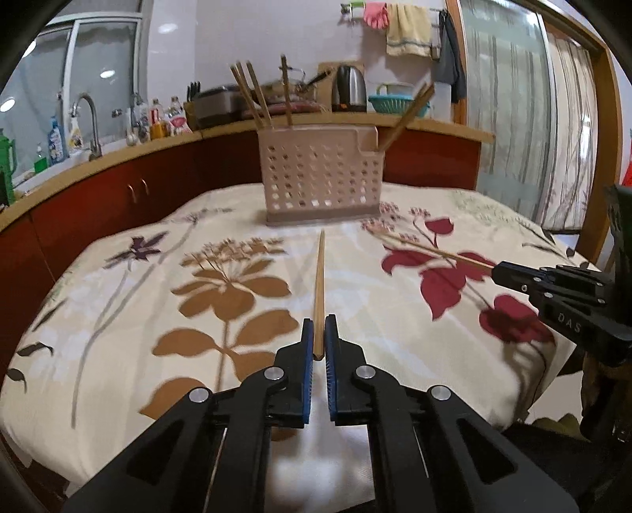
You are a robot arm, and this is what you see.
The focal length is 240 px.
How far away does the spot at (456, 310) sit from the point where this was shot?
Answer:
Around 7.8 inches.
Compute the depth of the spot at (424, 253) in camera coordinates.
Answer:
Around 11.2 inches.
What's the spatial distance between the spot at (424, 253) and the spot at (263, 168)?
Answer:
roughly 9.6 inches
Depth reading at the spot at (444, 99)?
Answer:
It's roughly 30.7 inches from the lens.
Which is the more faraway one, the spot at (263, 168) or the spot at (412, 337)?
Answer:
The spot at (263, 168) is more distant.
Say how far the spot at (412, 337) is from the spot at (456, 310).
Answer:
Around 2.4 inches, point to point.
